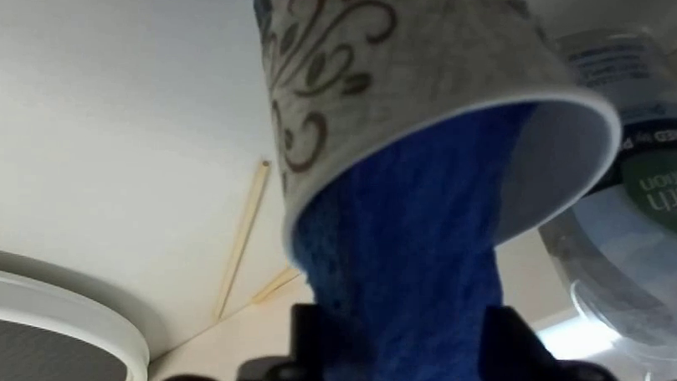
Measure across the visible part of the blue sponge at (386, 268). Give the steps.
True size ≈ 5.6 cm
Opposite edges: (294, 254), (499, 287)
Size in pixels = √((499 - 294)² + (287 - 254)²) = 208 px
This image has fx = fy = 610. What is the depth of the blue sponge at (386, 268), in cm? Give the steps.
Depth = focal length × true size / size in pixels = 610 × 5.6 / 208 = 16.4 cm
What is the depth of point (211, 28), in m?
0.239
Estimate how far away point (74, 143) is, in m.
0.284
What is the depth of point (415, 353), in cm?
16.2
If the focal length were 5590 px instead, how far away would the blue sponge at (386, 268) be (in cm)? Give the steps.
Depth = focal length × true size / size in pixels = 5590 × 5.6 / 208 = 150.5 cm
